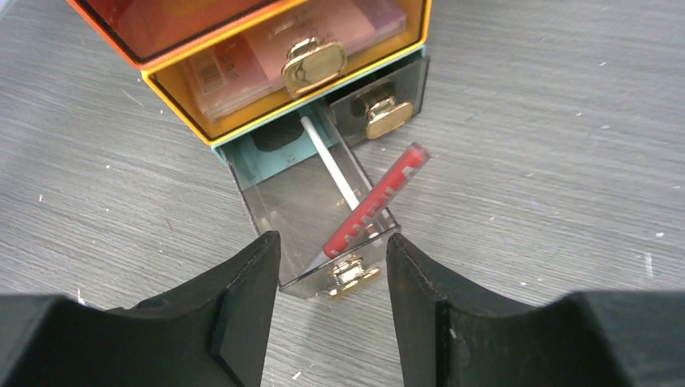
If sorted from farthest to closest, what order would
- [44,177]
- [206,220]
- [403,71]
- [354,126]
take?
[44,177], [206,220], [354,126], [403,71]

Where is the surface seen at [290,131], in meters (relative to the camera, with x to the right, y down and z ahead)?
(-0.042, -0.059, 0.308)

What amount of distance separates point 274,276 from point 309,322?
0.459 feet

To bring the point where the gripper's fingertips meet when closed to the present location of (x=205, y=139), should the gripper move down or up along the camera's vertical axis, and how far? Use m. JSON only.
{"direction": "up", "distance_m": 0.056}

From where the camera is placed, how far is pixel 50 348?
34 millimetres

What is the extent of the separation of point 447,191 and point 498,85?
0.371 ft

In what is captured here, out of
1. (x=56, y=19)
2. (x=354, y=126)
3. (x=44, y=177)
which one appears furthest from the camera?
(x=56, y=19)

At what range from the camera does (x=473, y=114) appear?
0.979ft

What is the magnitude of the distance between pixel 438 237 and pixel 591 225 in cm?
11.1

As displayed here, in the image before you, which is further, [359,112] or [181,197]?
[181,197]

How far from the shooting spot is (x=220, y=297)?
0.261ft

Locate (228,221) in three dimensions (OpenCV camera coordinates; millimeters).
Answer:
(-92, 20, 294)

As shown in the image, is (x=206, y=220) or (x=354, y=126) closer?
(x=354, y=126)

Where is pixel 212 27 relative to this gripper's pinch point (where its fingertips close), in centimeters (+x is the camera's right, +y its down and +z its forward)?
(-5.6, -9.8, 1.3)

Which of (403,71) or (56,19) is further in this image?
(56,19)

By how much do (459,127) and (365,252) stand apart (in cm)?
14.9

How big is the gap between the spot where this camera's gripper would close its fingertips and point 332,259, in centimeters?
6.4

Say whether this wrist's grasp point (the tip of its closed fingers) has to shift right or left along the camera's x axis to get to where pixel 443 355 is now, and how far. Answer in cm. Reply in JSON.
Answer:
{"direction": "right", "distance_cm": 2.4}

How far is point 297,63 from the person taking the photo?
7.33 inches

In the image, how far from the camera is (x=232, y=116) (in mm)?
227

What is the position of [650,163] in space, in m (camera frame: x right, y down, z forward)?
(0.238, -0.026, 0.264)

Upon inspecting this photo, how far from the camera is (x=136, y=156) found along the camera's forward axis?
0.330m

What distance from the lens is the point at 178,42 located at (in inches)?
6.35

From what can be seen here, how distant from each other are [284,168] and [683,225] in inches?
11.75

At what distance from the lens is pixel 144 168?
12.75 inches

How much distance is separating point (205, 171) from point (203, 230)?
0.056m

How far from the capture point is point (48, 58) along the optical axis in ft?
1.302
